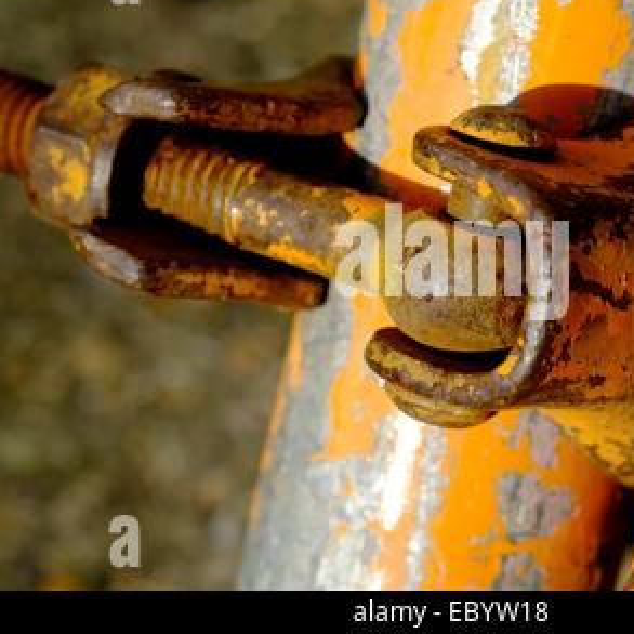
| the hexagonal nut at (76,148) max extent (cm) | 2.3 |
